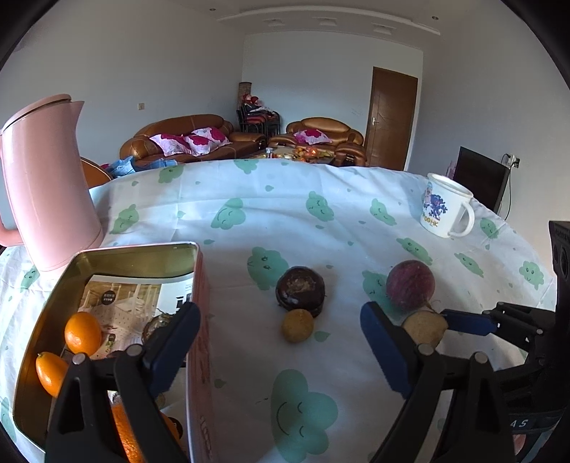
> What is the depth value of pixel [332, 304]? Spell it out.
one hundred ninety-five millimetres
> Determine whether pixel [170, 154] or pixel [308, 286] is closer to the camera.
pixel [308, 286]
> Pixel [282, 418] is how far from the camera? Spell it out.
one hundred three millimetres
> What's farther from the viewpoint: pixel [375, 283] or pixel [366, 144]?
pixel [366, 144]
> Let me know the depth of pixel [250, 127]. Spell it out.
three thousand six hundred seventy-nine millimetres
